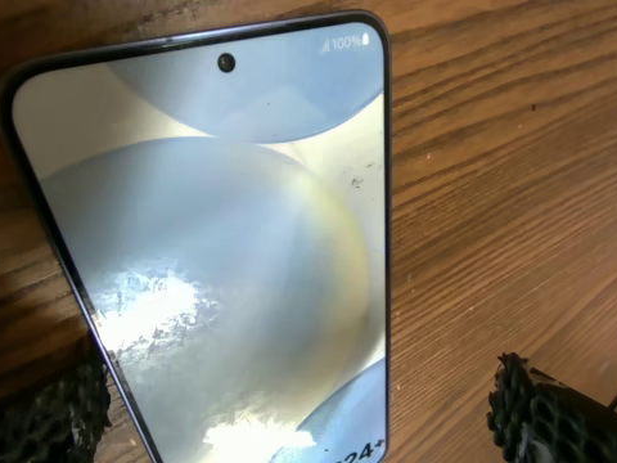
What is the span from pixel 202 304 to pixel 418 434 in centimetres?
13.8

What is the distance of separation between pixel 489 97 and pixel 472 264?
6.1 cm

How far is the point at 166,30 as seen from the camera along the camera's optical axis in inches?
3.00

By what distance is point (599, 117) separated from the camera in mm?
161

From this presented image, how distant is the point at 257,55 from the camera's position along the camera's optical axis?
0.272 ft

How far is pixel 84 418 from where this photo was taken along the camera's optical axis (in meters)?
0.09

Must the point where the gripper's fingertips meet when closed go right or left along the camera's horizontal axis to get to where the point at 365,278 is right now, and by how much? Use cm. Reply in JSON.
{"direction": "right", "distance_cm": 1.9}

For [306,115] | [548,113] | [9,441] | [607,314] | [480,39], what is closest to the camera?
[9,441]

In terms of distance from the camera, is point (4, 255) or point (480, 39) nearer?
point (4, 255)

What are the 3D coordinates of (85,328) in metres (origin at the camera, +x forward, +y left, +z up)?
(0.090, 0.049, -0.021)

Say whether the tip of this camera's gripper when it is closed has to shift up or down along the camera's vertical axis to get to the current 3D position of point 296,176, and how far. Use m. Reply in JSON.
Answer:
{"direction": "up", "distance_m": 0.046}

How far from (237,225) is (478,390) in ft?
0.54

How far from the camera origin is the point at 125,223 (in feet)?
0.27

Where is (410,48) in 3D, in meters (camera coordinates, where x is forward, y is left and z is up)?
(0.105, -0.026, 0.046)

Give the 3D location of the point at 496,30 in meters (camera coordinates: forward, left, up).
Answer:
(0.117, -0.053, 0.056)

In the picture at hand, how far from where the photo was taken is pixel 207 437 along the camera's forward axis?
11.4 cm

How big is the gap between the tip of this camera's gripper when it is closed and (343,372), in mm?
42

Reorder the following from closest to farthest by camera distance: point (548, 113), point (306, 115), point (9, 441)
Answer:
point (9, 441)
point (306, 115)
point (548, 113)

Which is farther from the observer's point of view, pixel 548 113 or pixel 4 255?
pixel 548 113

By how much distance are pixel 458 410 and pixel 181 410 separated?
14.4 centimetres

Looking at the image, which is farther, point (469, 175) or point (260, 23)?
point (469, 175)

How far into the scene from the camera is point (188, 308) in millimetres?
95

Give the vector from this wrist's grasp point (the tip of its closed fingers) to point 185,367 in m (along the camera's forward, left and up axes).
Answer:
(0.006, 0.028, 0.001)

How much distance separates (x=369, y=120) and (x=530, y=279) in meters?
0.13

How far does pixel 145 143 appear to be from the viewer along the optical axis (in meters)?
0.08

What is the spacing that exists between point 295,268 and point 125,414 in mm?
57

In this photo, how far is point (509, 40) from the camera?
0.12m
